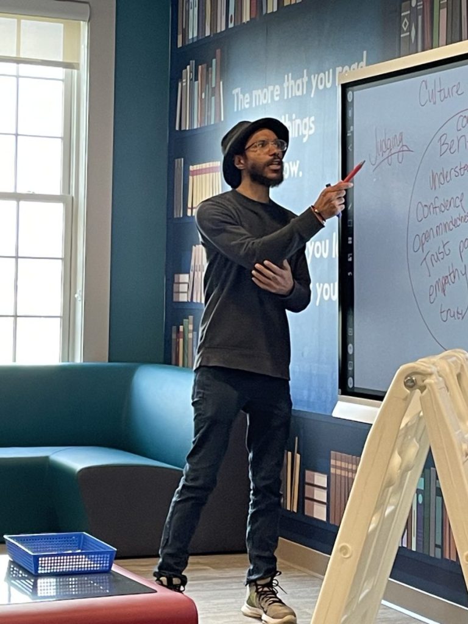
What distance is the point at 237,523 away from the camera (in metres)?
5.12

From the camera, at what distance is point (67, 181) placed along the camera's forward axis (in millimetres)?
6270

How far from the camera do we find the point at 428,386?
6.57ft

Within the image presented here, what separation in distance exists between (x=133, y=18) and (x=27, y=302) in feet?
5.83

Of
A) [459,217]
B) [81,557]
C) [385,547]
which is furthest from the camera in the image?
[459,217]

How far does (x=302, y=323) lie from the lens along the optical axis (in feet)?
16.1

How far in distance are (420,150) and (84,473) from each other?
216cm

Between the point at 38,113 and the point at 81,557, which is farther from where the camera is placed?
the point at 38,113

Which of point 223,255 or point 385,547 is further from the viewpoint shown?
point 223,255

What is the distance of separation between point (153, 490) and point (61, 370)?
1101mm

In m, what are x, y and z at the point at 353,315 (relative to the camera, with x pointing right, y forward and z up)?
(0.47, 4.18, -0.02)

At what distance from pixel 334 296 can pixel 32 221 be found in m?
2.27

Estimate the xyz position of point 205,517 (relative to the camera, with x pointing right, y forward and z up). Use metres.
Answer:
(-0.13, 5.06, -0.97)

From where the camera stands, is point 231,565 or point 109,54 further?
point 109,54

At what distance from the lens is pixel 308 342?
4.87m

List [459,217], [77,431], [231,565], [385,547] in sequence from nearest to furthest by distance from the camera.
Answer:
[385,547]
[459,217]
[231,565]
[77,431]

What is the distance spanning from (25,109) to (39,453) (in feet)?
6.78

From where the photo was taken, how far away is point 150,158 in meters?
6.31

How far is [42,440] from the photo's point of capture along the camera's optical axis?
572cm

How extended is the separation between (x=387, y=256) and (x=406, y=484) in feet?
6.24

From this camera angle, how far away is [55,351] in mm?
6207

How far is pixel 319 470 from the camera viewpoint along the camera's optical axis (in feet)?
15.7

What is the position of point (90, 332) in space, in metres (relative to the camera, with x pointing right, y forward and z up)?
(-0.83, 6.15, -0.12)
